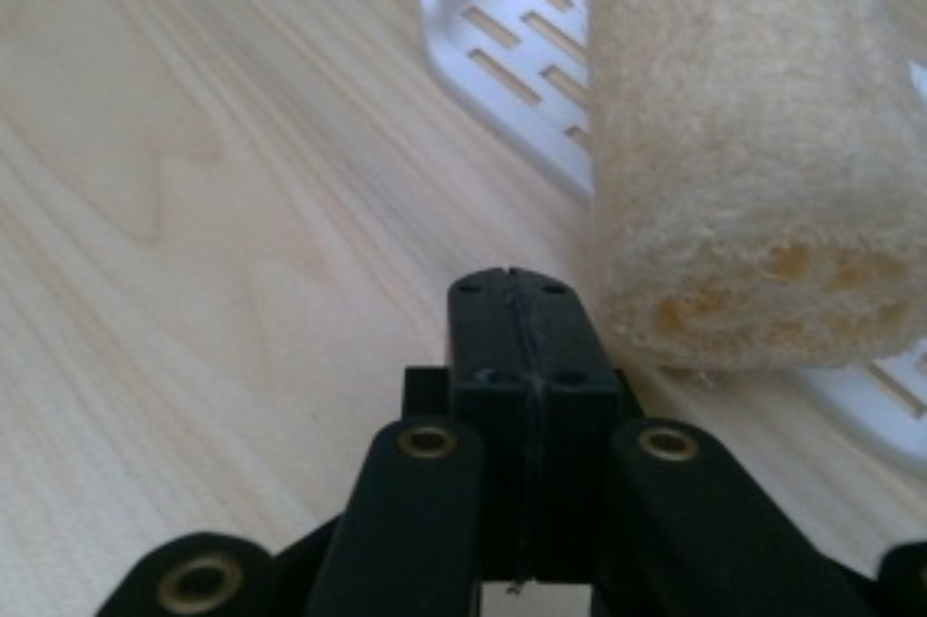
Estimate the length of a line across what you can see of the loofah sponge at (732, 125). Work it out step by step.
Actual size ≈ 4.4 cm
Edge pixels: (594, 129), (920, 120)
Apparent size = sqrt((920 - 594)^2 + (129 - 120)^2) = 326 px
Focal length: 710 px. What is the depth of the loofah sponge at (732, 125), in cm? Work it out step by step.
Distance = focal length * actual size / apparent size = 710 * 4.4 / 326 = 9.6 cm
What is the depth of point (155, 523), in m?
0.12
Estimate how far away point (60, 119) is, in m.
0.16
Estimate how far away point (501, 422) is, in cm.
7.4
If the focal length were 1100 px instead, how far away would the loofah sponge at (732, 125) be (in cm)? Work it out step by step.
Distance = focal length * actual size / apparent size = 1100 * 4.4 / 326 = 14.8 cm
